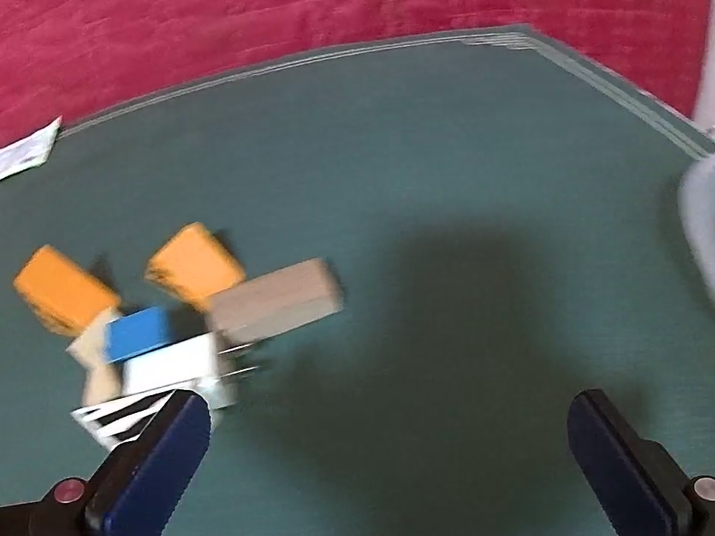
Euclidean distance the white paper at 32,150 to the blue block at 143,331: 42.6 cm
the brownish block at 279,302 span: 6.3 cm
camera-to-white paper at 32,150 distance: 41.1 cm
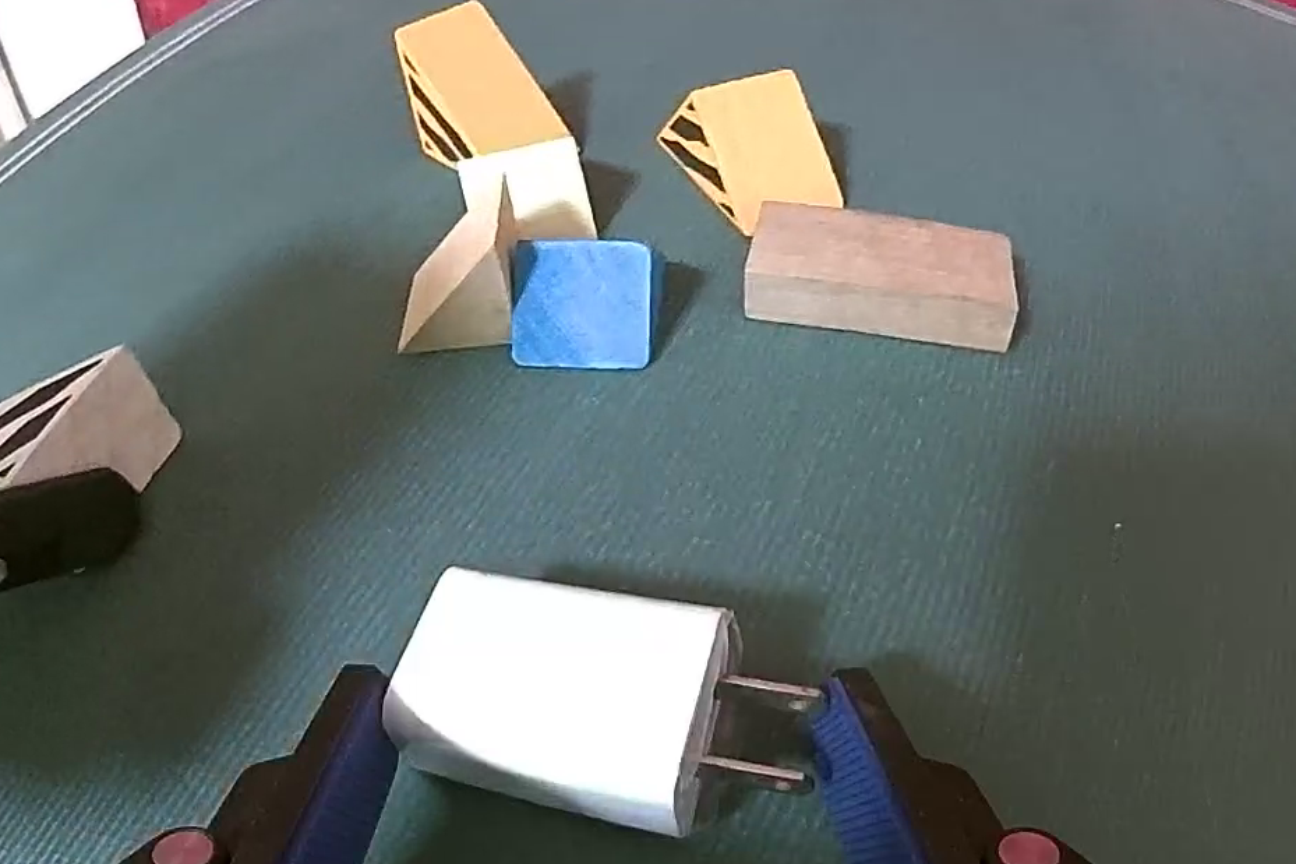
Euclidean distance the blue block at 586,302 to the wooden block at 843,270: 5.5 cm
camera-to-blue block at 586,302 distance: 17.9 cm
